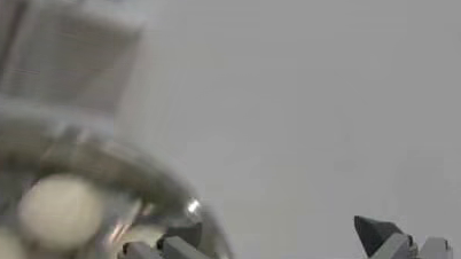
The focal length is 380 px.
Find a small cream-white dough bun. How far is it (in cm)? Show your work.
Location: (60, 206)
Edges: (34, 185), (89, 239)
Span in the image = √((89 - 34)² + (239 - 185)²) = 77 px
True span ≈ 7.4 cm
Depth = focal length · true span / span in the image = 380 · 7.4 / 77 = 36.5 cm
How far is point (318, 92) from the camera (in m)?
0.557
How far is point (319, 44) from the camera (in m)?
0.568
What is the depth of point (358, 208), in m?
0.491
